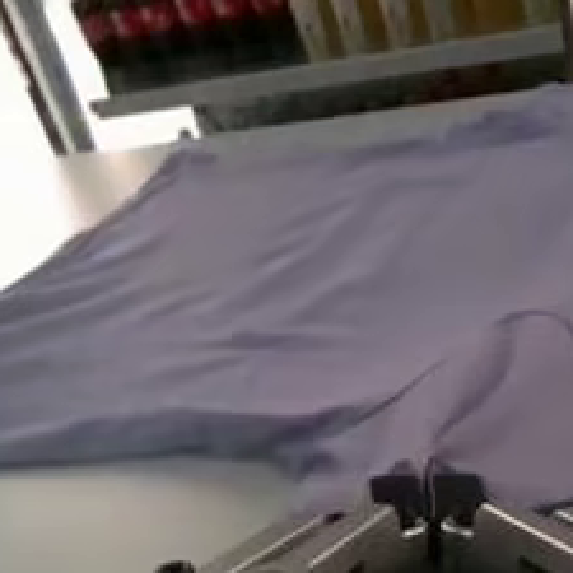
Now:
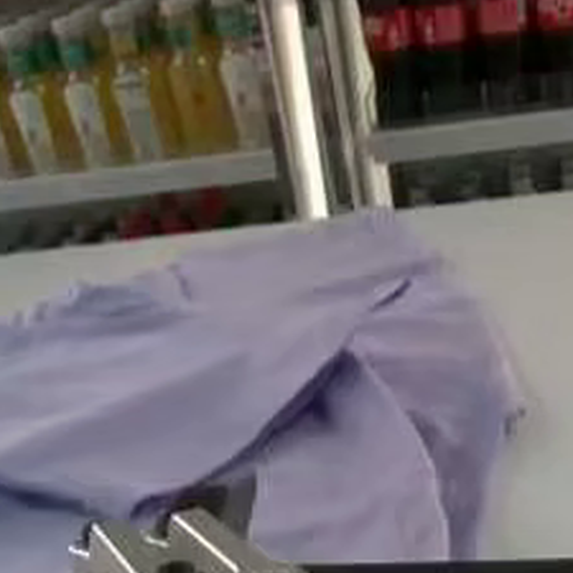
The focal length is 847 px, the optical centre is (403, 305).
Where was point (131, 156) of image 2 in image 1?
[428, 36]
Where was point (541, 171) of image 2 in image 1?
out of view
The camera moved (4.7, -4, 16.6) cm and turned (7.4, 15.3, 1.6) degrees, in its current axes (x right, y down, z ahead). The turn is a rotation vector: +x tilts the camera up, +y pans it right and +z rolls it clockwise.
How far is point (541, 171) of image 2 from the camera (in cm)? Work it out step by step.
Same point in image 1: out of view, so can't triangulate
Depth ≈ 123.5 cm
